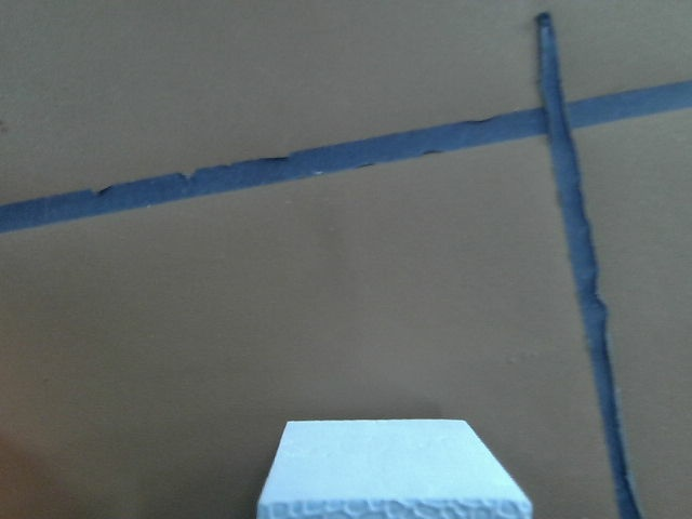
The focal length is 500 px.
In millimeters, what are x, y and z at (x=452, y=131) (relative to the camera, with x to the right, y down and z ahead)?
(40, -50, 190)

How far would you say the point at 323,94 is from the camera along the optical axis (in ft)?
0.620

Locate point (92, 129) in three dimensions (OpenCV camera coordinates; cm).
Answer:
(-9.4, -4.9, 18.6)

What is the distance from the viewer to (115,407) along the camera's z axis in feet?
0.603

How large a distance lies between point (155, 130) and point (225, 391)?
0.329 ft

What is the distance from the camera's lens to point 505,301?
18.9 cm

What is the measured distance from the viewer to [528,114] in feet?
0.626

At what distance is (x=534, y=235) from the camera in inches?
7.45

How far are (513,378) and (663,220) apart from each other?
84mm

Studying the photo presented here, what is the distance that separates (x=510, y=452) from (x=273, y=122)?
152 mm

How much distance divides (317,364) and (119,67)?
133 millimetres

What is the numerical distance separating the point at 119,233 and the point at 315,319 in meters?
0.079

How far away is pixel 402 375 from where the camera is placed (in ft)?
0.613

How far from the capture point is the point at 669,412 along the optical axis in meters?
0.190

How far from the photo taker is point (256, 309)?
0.610ft

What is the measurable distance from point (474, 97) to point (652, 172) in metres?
0.074

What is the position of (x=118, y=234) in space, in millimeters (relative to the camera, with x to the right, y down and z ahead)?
(-84, -10, 185)

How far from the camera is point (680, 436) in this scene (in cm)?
19.0
